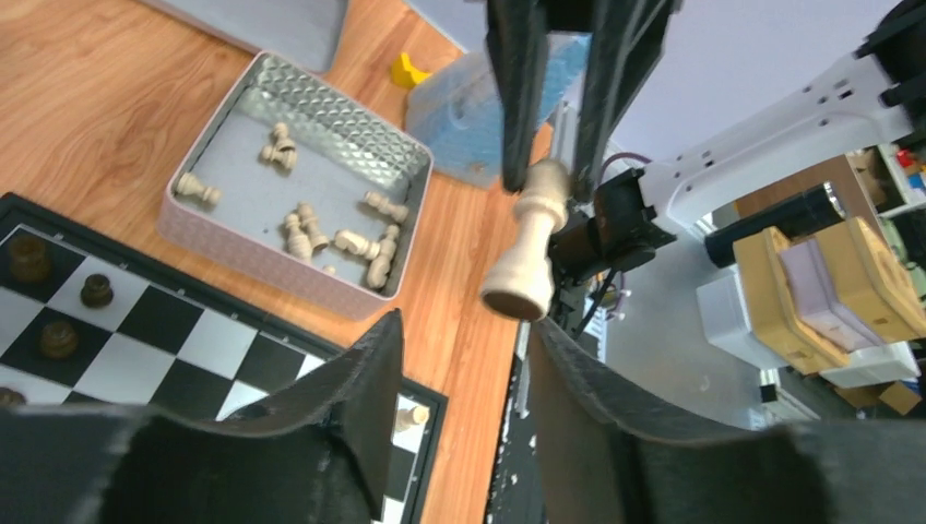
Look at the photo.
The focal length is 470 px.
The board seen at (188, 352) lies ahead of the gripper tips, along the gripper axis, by 6.1 centimeters.
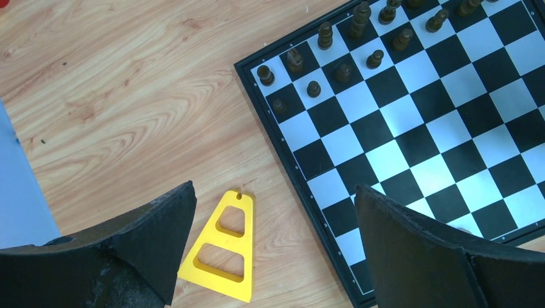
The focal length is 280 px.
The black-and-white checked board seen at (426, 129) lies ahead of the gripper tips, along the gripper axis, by 13.0 centimeters.
